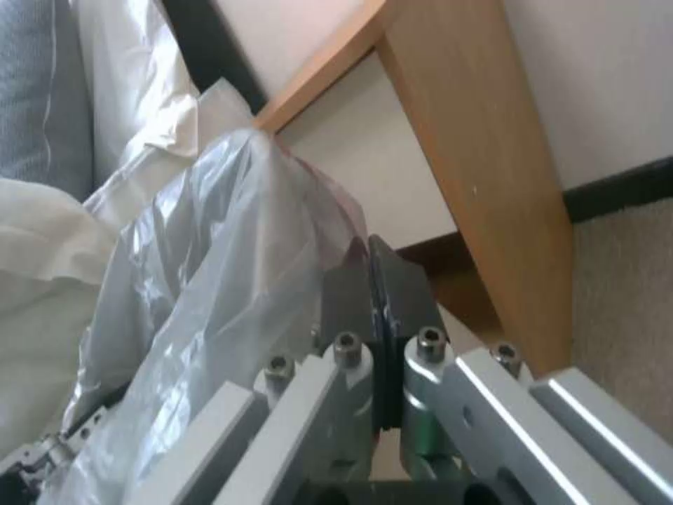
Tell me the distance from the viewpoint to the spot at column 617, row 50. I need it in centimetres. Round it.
48 centimetres or so.

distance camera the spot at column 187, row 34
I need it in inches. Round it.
27 inches or so.

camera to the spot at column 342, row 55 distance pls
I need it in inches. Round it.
Around 11 inches.

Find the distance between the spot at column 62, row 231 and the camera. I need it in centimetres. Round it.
I'd estimate 41 centimetres.

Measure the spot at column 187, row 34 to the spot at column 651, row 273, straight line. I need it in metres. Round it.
Close to 0.87 metres.

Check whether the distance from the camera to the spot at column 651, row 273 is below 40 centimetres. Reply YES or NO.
NO

